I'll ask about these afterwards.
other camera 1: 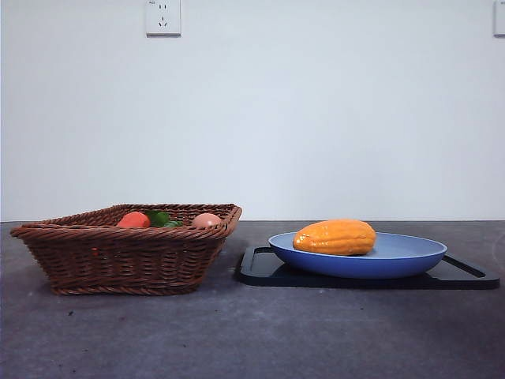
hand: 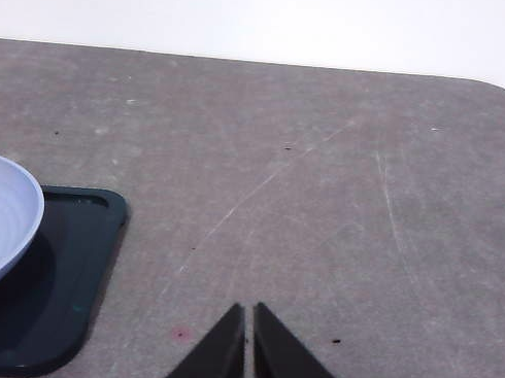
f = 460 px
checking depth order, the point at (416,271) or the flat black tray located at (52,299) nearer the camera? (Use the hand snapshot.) flat black tray located at (52,299)
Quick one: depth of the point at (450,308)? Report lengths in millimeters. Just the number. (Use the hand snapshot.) 302
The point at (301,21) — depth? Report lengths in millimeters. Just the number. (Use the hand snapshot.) 691
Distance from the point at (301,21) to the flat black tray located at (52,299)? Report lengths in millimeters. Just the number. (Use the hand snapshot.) 558
